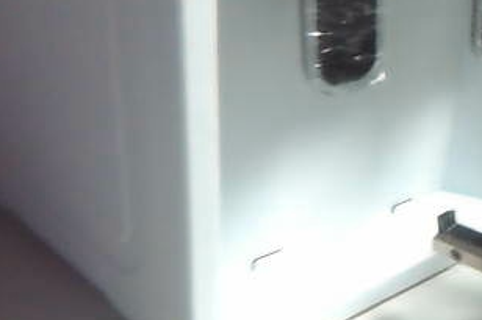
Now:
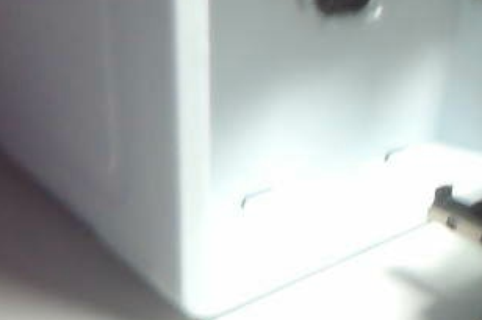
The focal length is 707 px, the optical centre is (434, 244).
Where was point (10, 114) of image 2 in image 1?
[23, 187]
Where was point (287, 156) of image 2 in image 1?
[295, 218]
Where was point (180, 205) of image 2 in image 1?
[190, 279]
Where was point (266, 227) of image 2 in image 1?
[277, 288]
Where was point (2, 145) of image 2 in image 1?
[16, 215]
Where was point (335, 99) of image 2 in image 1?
[341, 159]
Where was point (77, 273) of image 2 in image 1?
out of view
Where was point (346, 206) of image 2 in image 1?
[356, 263]
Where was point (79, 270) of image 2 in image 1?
out of view
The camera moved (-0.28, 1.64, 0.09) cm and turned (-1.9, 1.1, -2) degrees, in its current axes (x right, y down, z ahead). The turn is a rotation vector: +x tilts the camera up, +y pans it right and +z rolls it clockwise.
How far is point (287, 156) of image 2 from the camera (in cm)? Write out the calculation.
Match in image 1: (295, 218)
Lens distortion: small
With the camera's turn undone = (295, 218) rotated by (1.9, -1.1, 2) degrees = (282, 189)
Shift in y = 189 - 156 = 33 px
Pixels from centre = 189 - 244 = -55 px
Depth = (focal length · move down - pixels from centre · move ahead) / shift = (707 · 1.64 - (-55) · 0.09) / 33 = (1159.48 - (-4.95)) / 33 = 1164.43 / 33 = 35.3 cm
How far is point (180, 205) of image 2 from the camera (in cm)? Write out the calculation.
Match in image 1: (190, 279)
Lens distortion: small
With the camera's turn undone = (190, 279) rotated by (1.9, -1.1, 2) degrees = (174, 247)
Shift in y = 247 - 205 = 42 px
Pixels from centre = 247 - 244 = 3 px
Depth = (focal length · move down - pixels from centre · move ahead) / shift = (707 · 1.64 - 3 · 0.09) / 42 = (1159.48 - 0.27) / 42 = 1159.21 / 42 = 27.6 cm
